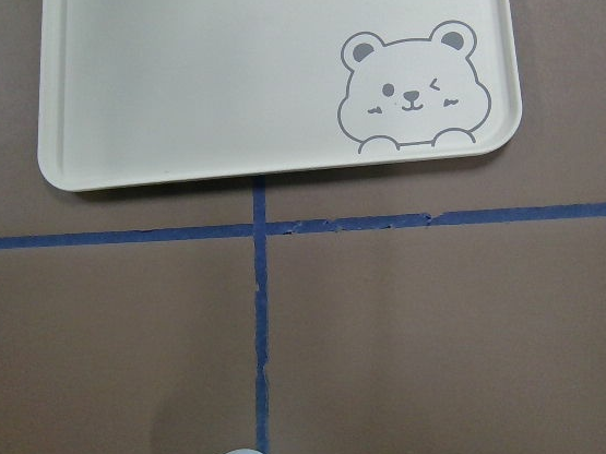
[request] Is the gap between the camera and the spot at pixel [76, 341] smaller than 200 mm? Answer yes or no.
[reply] No
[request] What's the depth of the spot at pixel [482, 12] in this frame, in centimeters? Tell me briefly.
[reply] The spot at pixel [482, 12] appears at a camera distance of 38.6 cm.
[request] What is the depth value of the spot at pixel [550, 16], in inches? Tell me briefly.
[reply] In this image, the depth of the spot at pixel [550, 16] is roughly 14.9 in.
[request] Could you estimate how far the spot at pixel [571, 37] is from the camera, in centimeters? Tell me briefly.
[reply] Along the camera's viewing axis, the spot at pixel [571, 37] is 37.3 cm out.
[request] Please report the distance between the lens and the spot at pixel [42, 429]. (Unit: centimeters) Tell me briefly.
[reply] From the viewpoint of this photo, the spot at pixel [42, 429] is 39.3 cm away.
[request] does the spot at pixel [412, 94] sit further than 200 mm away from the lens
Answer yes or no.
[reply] Yes
